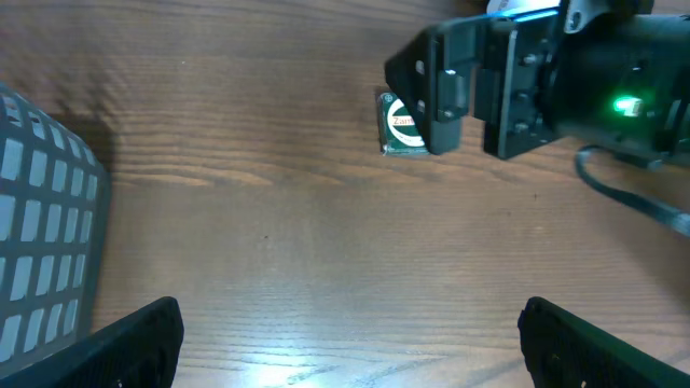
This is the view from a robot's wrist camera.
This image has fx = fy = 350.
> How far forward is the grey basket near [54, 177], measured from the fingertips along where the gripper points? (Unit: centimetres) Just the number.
15.7
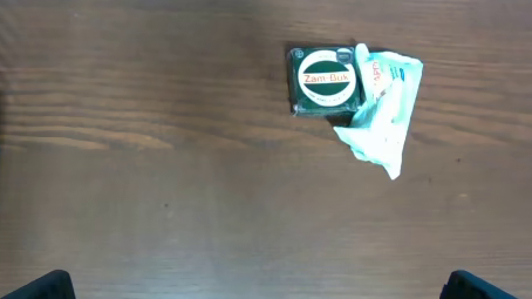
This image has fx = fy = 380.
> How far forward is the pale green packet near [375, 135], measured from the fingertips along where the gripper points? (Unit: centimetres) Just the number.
25.0
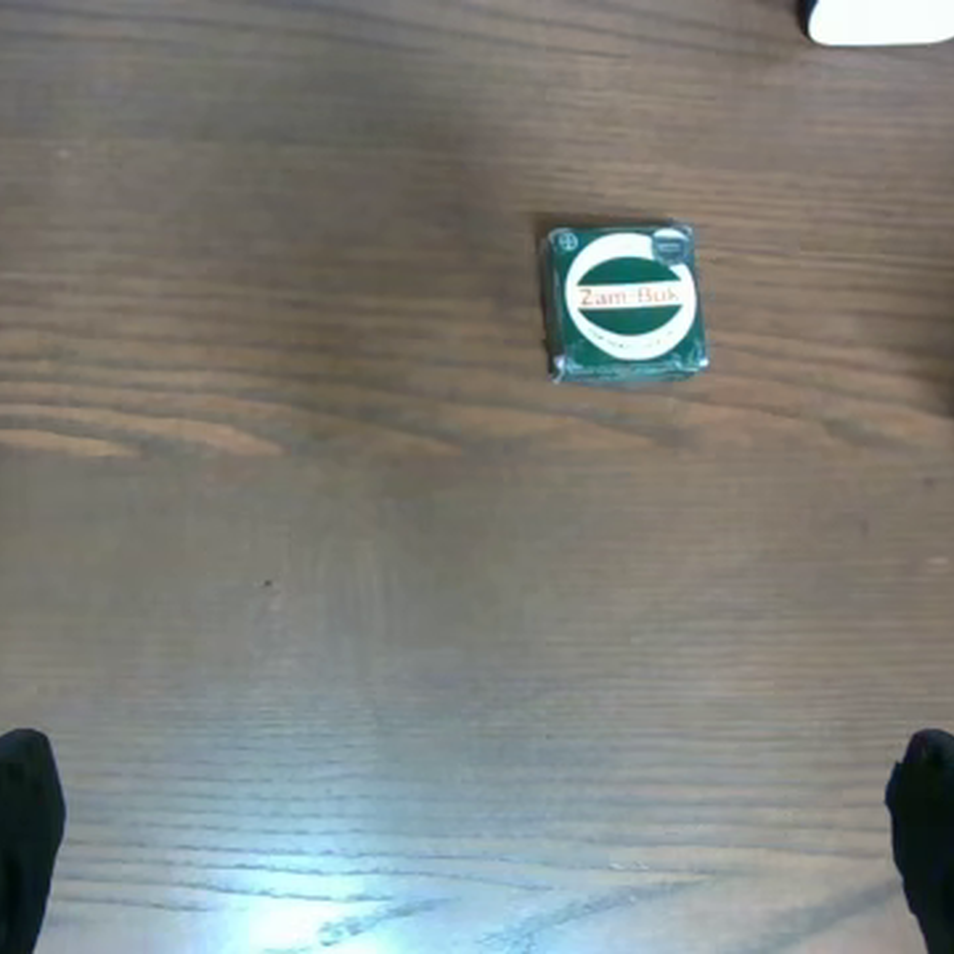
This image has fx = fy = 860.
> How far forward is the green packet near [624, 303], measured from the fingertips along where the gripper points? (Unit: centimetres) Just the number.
28.6
